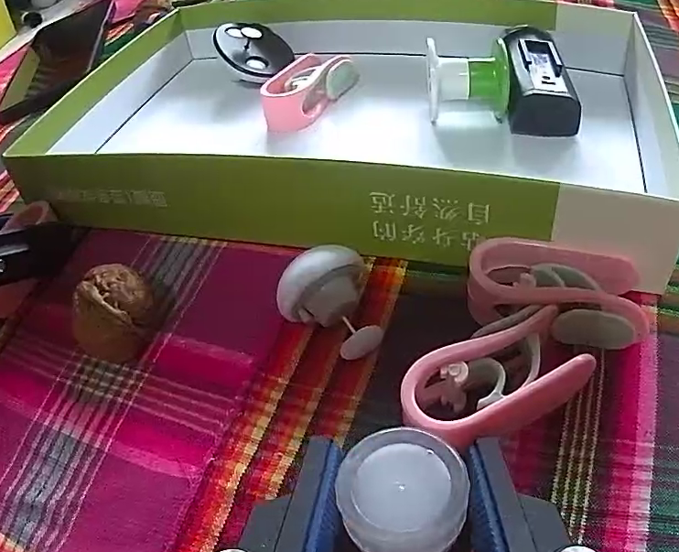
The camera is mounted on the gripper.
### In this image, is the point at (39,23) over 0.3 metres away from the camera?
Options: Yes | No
Yes

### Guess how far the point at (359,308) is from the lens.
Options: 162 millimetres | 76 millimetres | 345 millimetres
162 millimetres

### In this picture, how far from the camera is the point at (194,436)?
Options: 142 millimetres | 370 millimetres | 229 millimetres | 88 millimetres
142 millimetres

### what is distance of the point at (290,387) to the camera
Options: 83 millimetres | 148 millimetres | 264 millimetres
148 millimetres

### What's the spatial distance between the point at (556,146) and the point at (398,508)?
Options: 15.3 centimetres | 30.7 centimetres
15.3 centimetres

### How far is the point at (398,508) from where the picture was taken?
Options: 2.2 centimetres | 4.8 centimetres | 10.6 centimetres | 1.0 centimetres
10.6 centimetres

